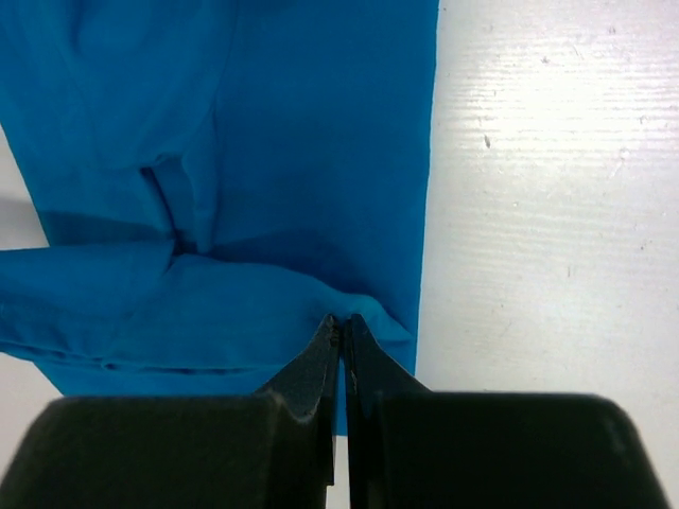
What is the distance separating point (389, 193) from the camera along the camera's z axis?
21.4cm

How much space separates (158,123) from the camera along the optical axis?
8.17 inches

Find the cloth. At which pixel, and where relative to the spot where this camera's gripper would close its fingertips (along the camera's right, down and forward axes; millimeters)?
[265,308], offset (-35, 0, 46)

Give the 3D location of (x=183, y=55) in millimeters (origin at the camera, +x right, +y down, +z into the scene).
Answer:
(-77, -96, 196)

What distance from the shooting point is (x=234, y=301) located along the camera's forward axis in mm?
201

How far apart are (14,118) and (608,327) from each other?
0.344 metres

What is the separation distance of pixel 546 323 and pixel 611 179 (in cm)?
8.3

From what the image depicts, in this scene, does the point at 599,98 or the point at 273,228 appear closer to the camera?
the point at 599,98

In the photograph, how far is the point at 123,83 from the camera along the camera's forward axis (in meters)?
0.203

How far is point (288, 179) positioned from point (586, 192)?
5.89 inches

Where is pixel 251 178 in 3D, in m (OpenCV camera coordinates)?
(-0.049, -0.042, 0.221)

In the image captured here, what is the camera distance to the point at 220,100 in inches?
8.09

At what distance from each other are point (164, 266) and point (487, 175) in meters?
0.175

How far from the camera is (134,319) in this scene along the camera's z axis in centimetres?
21.6

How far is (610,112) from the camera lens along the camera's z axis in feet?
0.620

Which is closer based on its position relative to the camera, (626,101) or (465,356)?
(626,101)

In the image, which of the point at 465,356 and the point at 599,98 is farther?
the point at 465,356

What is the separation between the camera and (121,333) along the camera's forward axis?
0.712ft
